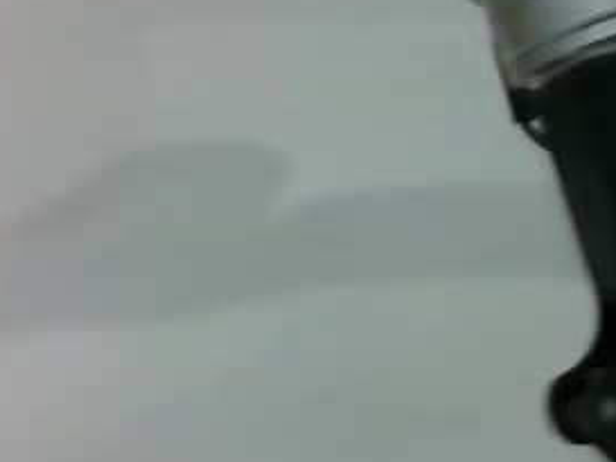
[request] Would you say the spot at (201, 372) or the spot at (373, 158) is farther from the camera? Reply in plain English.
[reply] the spot at (373, 158)
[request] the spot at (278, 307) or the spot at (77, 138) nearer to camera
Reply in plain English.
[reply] The closer one is the spot at (278, 307).
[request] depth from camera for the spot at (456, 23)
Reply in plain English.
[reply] Roughly 0.649m from the viewpoint.
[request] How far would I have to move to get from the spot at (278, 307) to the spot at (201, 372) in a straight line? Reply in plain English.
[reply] About 0.040m, straight-line.
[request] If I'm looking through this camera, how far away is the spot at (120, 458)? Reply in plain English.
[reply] About 0.442m from the camera.
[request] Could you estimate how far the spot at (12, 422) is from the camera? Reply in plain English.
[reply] The camera is 0.463m from the spot at (12, 422).
